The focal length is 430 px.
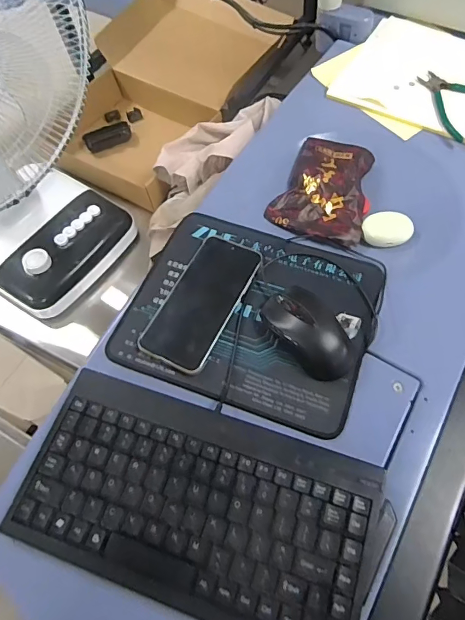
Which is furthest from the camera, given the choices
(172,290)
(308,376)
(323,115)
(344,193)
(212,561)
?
(323,115)

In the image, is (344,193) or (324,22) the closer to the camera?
(344,193)

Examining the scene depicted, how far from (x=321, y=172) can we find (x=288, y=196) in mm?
57

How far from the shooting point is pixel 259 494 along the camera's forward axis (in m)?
0.374

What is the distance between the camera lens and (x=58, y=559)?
1.242 feet

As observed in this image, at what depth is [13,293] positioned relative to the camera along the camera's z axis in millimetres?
817

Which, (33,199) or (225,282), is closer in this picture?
(225,282)

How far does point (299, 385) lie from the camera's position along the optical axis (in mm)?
438

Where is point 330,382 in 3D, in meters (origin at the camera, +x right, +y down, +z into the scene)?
(0.098, 0.071, 0.433)

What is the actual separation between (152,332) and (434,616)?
0.350 m

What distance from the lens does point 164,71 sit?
3.320 feet

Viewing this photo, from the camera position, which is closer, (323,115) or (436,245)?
(436,245)

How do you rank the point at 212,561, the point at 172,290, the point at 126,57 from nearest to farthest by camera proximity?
the point at 212,561 → the point at 172,290 → the point at 126,57

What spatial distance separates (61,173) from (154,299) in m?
0.551

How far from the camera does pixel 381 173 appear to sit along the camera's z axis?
577 millimetres

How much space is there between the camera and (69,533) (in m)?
0.381

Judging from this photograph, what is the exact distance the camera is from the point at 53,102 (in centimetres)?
69.9

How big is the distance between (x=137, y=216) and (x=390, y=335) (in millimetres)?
627

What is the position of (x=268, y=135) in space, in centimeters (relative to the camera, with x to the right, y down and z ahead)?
(5.2, -24.9, 60.0)

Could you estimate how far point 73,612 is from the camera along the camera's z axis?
0.369 metres

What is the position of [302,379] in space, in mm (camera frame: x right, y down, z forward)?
(72, 69, 440)

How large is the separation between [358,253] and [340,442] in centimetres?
22.8

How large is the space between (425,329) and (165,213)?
51.6 centimetres
